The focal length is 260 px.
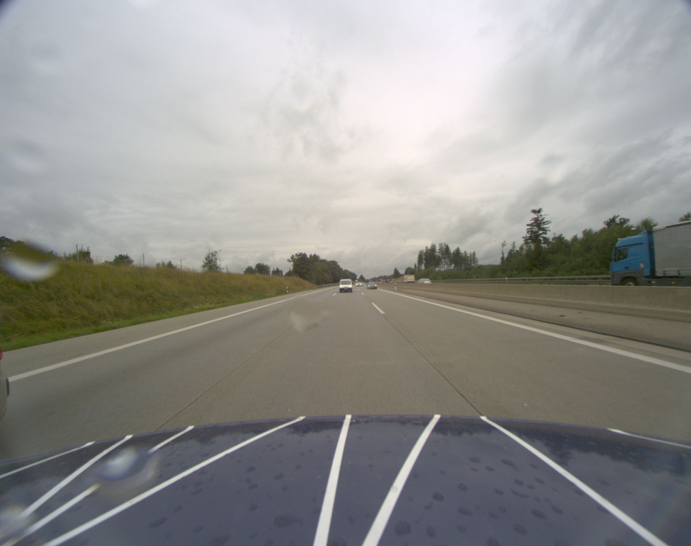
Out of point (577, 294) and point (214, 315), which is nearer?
point (577, 294)

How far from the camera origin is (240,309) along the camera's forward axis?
56.1 feet

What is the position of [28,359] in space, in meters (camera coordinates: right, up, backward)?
(-3.33, -0.92, -2.77)

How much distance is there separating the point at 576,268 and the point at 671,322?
60479 mm

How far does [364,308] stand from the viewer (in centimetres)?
1548

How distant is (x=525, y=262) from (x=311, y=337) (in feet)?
267

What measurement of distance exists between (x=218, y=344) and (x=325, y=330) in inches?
131

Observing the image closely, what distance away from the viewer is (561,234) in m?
66.6

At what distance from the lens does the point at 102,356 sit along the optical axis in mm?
6561

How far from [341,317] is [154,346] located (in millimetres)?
6915

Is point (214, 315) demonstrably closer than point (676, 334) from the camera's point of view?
No

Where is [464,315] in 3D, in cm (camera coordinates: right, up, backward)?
(515, -186, -1121)

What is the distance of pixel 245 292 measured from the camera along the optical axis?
3357cm

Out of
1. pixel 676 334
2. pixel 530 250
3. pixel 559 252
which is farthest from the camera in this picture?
pixel 530 250

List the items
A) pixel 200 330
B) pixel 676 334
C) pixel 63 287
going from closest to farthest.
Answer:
pixel 676 334
pixel 200 330
pixel 63 287

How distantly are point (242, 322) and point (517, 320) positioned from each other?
36.6 ft

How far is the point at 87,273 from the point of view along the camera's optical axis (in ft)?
54.3

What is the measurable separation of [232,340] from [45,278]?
13363 mm

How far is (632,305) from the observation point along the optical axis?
7882 millimetres

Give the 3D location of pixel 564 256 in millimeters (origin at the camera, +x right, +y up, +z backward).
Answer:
(52612, 3808, -62629)

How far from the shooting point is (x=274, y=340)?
765 centimetres

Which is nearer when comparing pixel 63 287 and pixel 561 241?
pixel 63 287

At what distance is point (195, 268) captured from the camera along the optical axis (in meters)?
30.9
